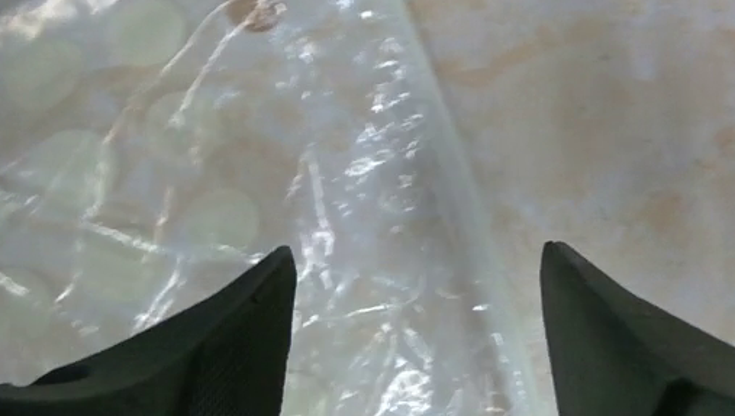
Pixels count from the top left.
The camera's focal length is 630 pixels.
Query: What distance separates the spot at (728, 293) from the camera? Use inches. No need to be exact. Format: JSON
Result: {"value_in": 11}
Query: How much more distant than the spot at (270, 274) is the spot at (706, 77)? Use inches. No need to be exact. Format: JSON
Result: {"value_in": 6}
Query: What's the camera depth reading for the spot at (645, 400)? Use inches. No need to be exact. Format: JSON
Result: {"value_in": 3}
Query: Where along the depth axis is the spot at (473, 377), counting from the camera? Use inches. No need to be exact. Format: JSON
Result: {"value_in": 11}
Query: Report the depth value at the spot at (206, 257). Use inches. No need to be exact. Format: JSON
Result: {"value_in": 10}
